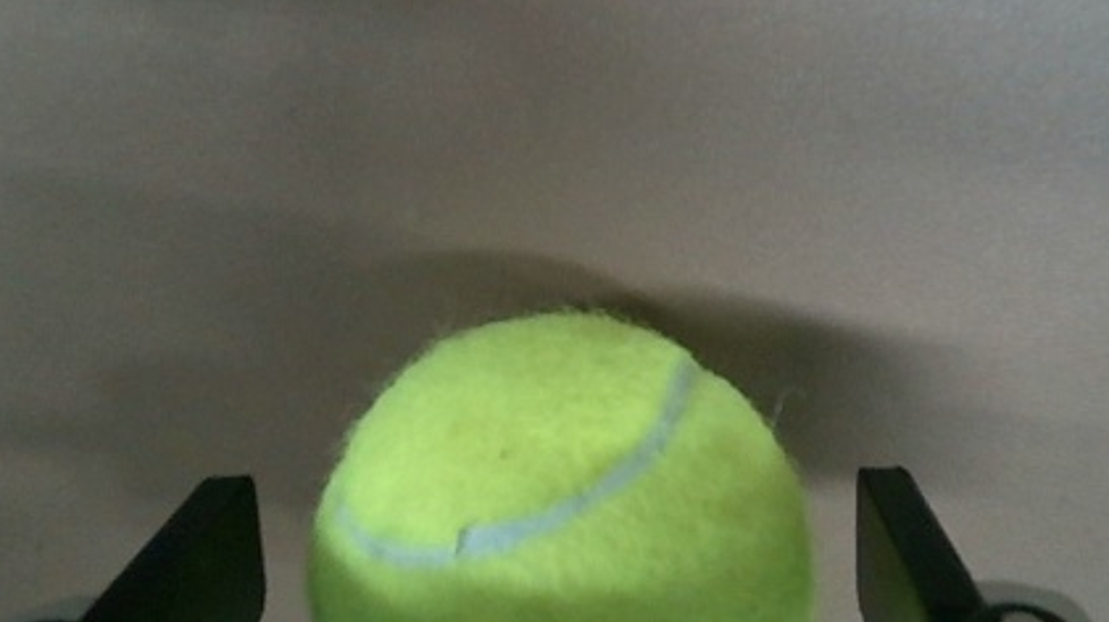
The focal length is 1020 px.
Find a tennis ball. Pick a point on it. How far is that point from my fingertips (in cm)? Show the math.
Where the fingertips would meet: pixel (563, 533), depth: about 16.4 cm
Tennis ball: pixel (562, 552), depth: about 11.3 cm
Ahead = object depth - fingertip depth = 11.3 - 16.4 = -5.1 cm
Right of the fingertips: about 0.3 cm
Down from the fingertips: about -1.6 cm
Total distance = sqrt(ahead^2 + right^2 + down^2) = sqrt((-5.1)^2 + 0.3^2 + (-1.6)^2) = 5.4 cm
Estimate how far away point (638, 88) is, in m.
0.144
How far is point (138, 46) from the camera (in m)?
0.144
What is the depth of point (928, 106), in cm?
14.4
